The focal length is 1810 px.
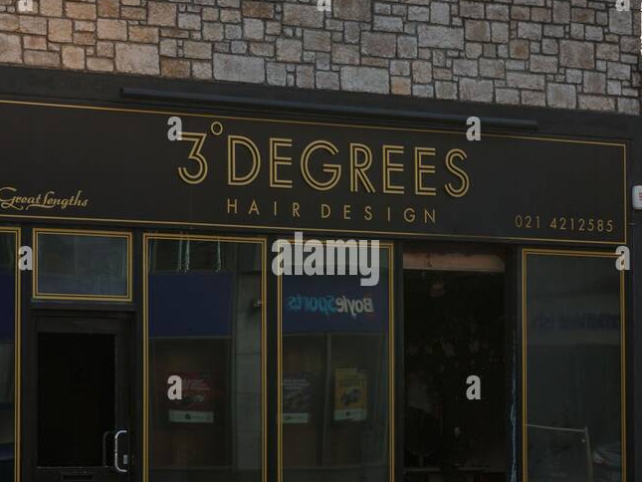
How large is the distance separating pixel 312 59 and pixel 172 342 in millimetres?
2989

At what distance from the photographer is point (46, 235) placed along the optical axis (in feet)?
51.3

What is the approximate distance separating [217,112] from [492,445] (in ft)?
14.7

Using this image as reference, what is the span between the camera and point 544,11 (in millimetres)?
18182

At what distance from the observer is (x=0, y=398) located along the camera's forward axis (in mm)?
15359

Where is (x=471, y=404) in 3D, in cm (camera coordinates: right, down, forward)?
(151, 165, 1820)

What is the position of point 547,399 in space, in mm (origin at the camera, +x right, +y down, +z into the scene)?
(2248, 1572, 17903)

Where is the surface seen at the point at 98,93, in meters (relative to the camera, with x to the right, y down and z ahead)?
(-1.95, -1.29, 15.93)

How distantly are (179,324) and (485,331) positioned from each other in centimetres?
358

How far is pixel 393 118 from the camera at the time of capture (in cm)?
1721

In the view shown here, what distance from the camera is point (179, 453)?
16055 millimetres

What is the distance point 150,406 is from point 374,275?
258cm

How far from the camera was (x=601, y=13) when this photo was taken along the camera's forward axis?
727 inches

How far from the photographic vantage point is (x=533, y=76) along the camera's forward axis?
18018mm

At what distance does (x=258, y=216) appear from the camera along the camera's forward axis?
1652 centimetres

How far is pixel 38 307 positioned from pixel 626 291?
619cm

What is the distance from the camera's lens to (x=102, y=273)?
624 inches

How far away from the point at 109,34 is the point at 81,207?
5.20 ft
